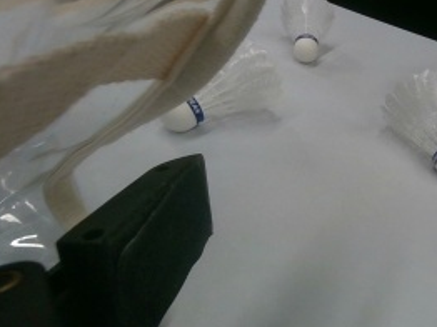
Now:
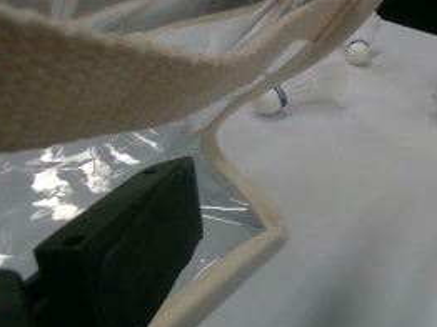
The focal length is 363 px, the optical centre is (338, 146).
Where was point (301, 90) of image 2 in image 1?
[224, 101]
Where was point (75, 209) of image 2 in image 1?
out of view
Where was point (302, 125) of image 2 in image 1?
[222, 145]
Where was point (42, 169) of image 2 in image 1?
out of view
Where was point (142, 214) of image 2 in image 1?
on the gripper
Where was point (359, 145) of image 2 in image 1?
[289, 173]
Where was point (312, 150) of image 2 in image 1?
[228, 181]
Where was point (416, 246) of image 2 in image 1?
[338, 320]
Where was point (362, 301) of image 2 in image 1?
out of view
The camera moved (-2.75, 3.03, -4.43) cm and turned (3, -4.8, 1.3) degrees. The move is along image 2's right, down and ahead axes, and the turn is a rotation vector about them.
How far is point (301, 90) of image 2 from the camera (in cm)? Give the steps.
Same point in image 1: (224, 101)
Lens distortion: small
Without the rotation = (224, 101) rotated by (-3, 4.8, -1.3) degrees = (256, 123)
Disparity in x = 256 − 301 = -45 px
Pixels from centre = 256 − 338 = -82 px
Depth = (focal length × move right − pixels from centre × move ahead) / disparity = (363 × (-2.75) − (-82) × (-4.43)) / (-45) = (-998.25 − 363.26) / (-45) = -1361.51 / (-45) = 30.3 cm
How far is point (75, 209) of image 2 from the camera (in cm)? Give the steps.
Same point in image 1: out of view, so can't triangulate
Estimated depth ≈ 18.0 cm
